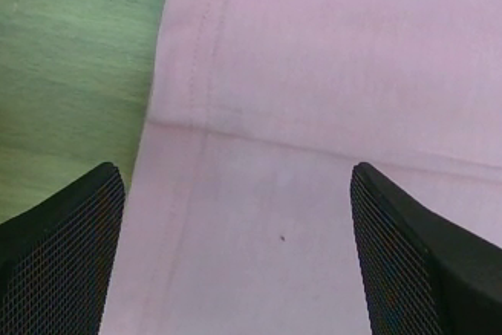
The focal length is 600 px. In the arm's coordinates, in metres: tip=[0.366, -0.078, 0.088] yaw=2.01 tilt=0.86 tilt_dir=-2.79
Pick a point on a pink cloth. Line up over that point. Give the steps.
Pink cloth: at (479, 3)
Spot straight below the gripper: (223, 141)
Gap right in the picture ≈ 0.099 m
Gap up in the picture ≈ 0.052 m
Picture right, in the arm's axes = (cos(yaw), sin(yaw)) = (cos(2.01), sin(2.01)) = (-0.425, 0.905)
Picture up, in the arm's axes = (-sin(yaw), cos(yaw)) = (-0.905, -0.425)
Move = gap right × picture right + gap up × picture up = 0.099 × (-0.425, 0.905) + 0.052 × (-0.905, -0.425) = (-0.089, 0.067) m
Goal = tip + move = (0.366, -0.078) + (-0.089, 0.067) = (0.277, -0.011) m
Distance to move = √((-0.089)² + 0.067²) = 0.111 m
Already lined up (within 0.02 m)? 0.111 ≥ 0.02, so no
